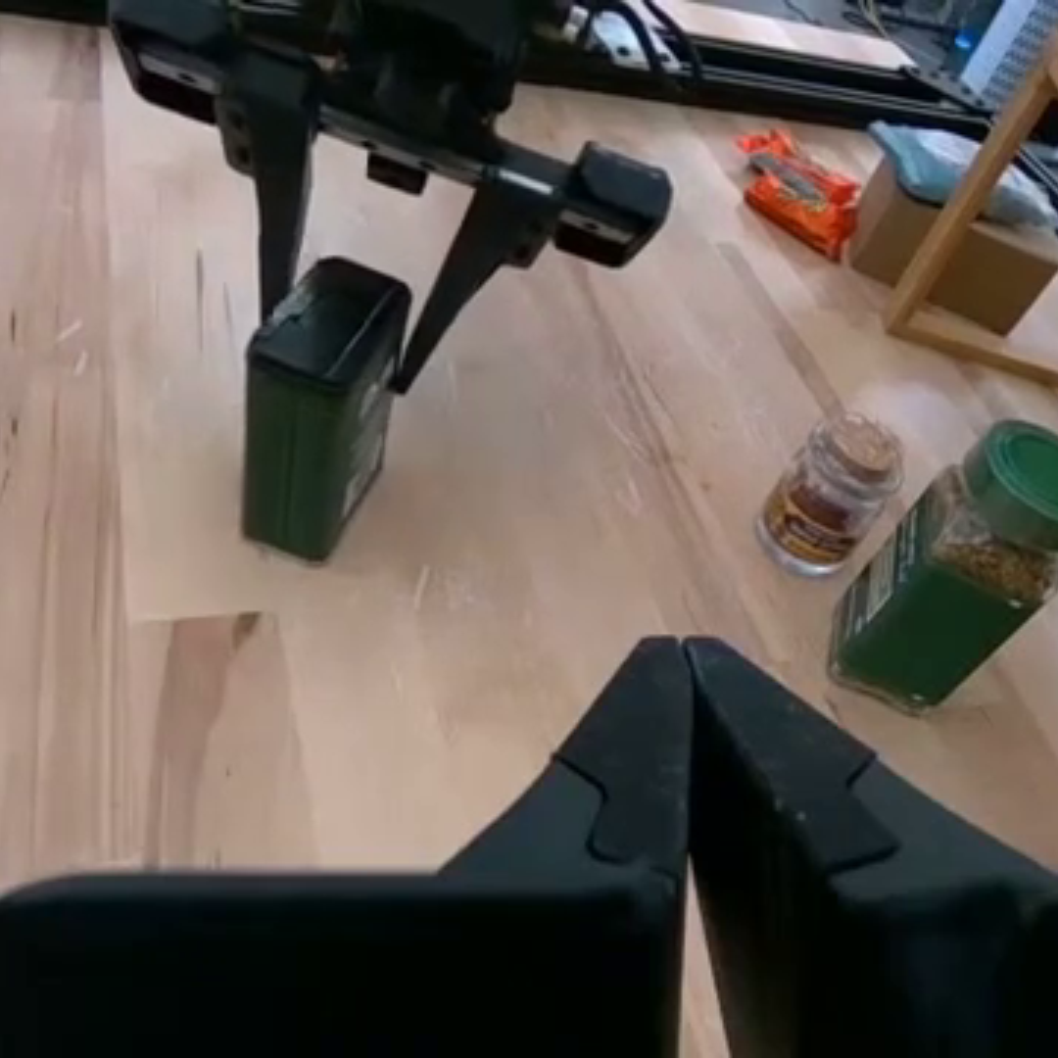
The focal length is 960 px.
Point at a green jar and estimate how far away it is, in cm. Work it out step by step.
Pixel: (965, 574)
Endpoints: (903, 523), (1026, 619)
Size in the image = sqrt((1026 - 903)^2 + (619 - 523)^2) = 156 px
Real size ≈ 4.9 cm
Depth = focal length * real size / size in the image = 960 * 4.9 / 156 = 30.2 cm
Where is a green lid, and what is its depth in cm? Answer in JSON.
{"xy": [1035, 483], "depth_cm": 28.6}
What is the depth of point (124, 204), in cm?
41.2
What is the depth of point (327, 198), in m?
0.460
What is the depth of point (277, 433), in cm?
28.0
